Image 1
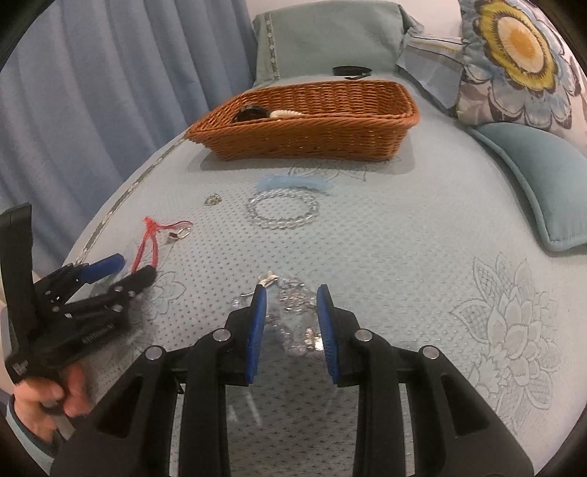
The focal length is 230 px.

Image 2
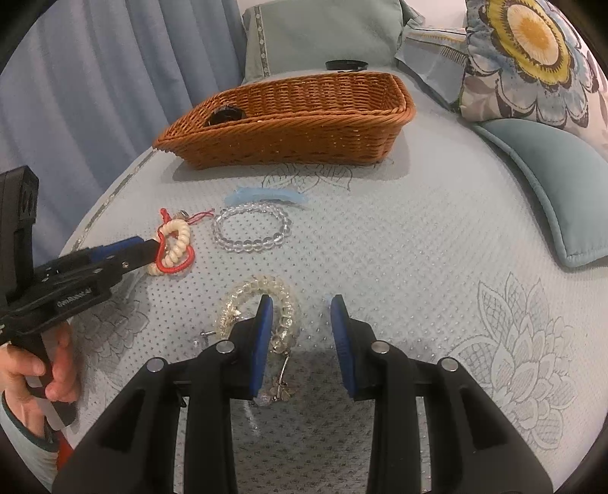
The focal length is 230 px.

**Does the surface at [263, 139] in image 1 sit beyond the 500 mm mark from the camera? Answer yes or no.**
No

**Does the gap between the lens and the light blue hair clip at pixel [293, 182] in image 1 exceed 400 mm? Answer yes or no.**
No

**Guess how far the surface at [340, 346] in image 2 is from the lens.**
90 mm, roughly.

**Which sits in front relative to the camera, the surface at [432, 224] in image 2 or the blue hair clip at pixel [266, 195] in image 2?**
The surface at [432, 224] in image 2, I think.

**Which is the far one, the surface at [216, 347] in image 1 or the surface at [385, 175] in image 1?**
The surface at [385, 175] in image 1 lies farther out.

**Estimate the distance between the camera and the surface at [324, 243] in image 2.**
I'd say 158 mm.

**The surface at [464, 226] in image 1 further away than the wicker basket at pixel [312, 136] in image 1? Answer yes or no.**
No

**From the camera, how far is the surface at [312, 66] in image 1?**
About 886 mm from the camera.

